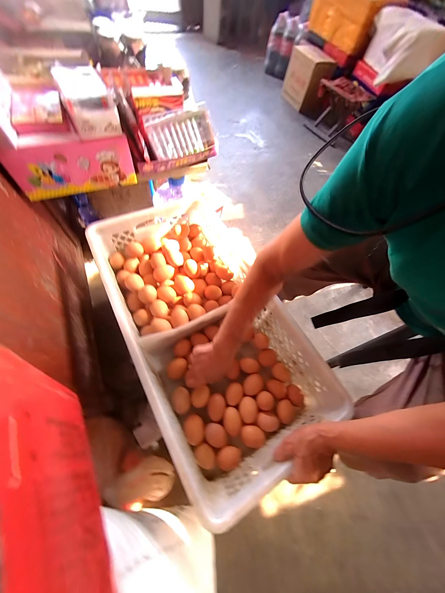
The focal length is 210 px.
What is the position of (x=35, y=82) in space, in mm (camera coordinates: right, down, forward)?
(-378, -433, 426)

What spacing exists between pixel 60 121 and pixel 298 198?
3.285 ft

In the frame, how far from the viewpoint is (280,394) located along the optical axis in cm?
52.1

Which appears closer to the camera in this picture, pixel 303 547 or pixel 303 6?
pixel 303 547

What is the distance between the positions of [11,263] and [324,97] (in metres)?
1.901

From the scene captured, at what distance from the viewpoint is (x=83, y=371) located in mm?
484

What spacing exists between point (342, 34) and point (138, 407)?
2185 millimetres

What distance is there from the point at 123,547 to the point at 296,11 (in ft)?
8.200

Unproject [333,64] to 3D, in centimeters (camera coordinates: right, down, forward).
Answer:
(68.0, -142.6, 129.5)

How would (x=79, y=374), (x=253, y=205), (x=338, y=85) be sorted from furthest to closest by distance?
(x=338, y=85) > (x=253, y=205) > (x=79, y=374)

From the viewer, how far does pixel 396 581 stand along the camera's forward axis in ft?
1.783

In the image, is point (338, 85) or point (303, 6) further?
point (303, 6)

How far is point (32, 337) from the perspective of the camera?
1.141ft

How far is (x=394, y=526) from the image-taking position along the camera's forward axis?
60.1 cm

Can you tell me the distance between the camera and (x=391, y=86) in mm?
1119

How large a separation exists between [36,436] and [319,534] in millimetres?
814

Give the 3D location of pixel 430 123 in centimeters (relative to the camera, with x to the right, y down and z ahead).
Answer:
(14.7, -12.2, 14.8)

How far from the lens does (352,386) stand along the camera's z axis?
0.768 metres

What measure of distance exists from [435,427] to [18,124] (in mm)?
766

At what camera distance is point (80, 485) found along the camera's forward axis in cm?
16.7

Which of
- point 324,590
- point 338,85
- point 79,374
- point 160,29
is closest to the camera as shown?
point 79,374

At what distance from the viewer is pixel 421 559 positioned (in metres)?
0.570

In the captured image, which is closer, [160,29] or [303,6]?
[303,6]
